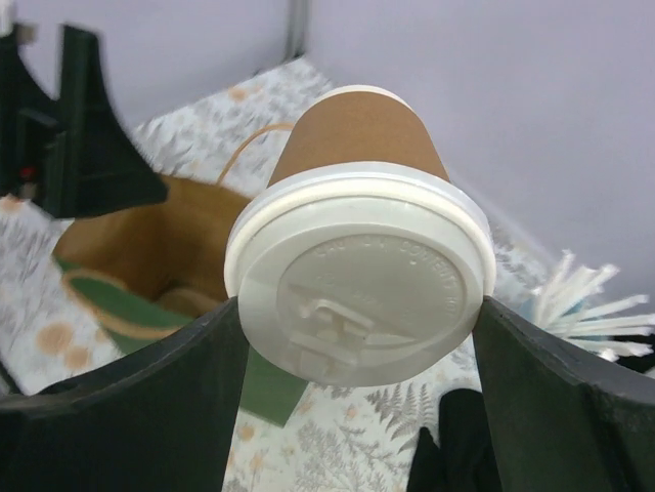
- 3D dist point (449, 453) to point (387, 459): 82 millimetres
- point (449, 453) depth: 527 millimetres
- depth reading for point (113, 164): 275 millimetres
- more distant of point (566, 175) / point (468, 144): point (468, 144)
